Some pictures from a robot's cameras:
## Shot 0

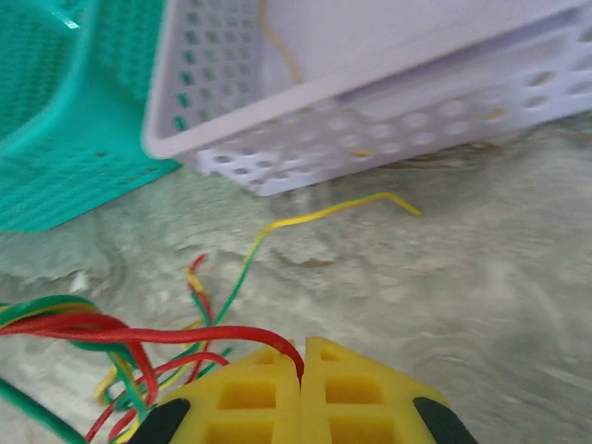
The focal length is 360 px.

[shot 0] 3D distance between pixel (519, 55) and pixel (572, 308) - 9.5 centimeters
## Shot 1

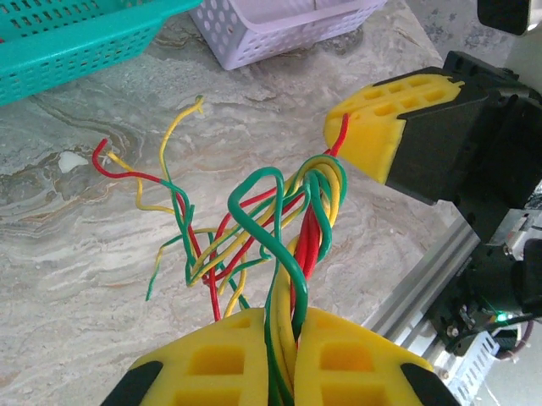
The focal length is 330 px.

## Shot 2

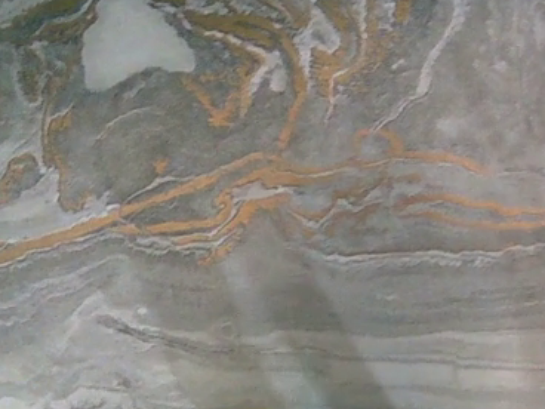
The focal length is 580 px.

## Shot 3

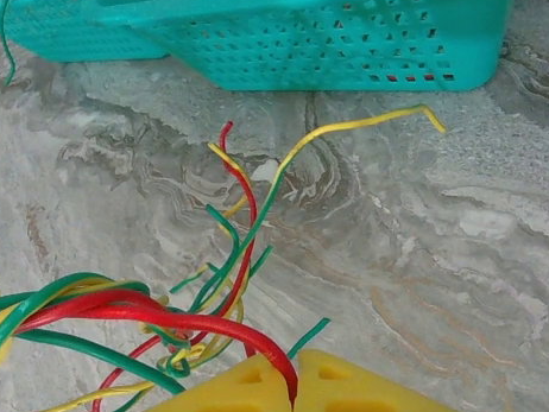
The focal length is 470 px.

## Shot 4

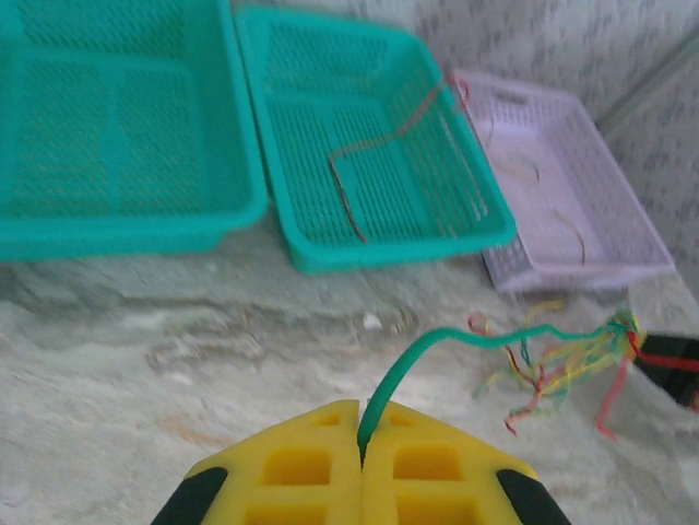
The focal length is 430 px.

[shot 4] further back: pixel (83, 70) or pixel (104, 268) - pixel (83, 70)
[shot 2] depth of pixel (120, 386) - 11.9 centimeters
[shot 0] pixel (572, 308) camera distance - 13.5 centimeters
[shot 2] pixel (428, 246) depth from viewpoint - 10.9 centimeters
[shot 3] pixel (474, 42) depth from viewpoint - 21.0 centimeters
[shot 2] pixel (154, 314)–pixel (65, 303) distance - 1.8 centimeters
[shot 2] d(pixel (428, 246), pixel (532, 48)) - 4.3 centimeters
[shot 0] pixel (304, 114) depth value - 13.8 centimeters
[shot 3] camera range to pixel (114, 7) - 26.1 centimeters
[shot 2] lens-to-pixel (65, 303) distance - 12.0 centimeters
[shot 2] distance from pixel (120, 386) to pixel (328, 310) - 4.4 centimeters
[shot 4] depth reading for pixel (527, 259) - 49.0 centimeters
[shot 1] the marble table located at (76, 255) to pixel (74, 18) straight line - 22.2 centimeters
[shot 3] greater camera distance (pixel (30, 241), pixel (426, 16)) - pixel (30, 241)
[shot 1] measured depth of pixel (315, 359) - 6.4 centimeters
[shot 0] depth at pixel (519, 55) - 11.2 centimeters
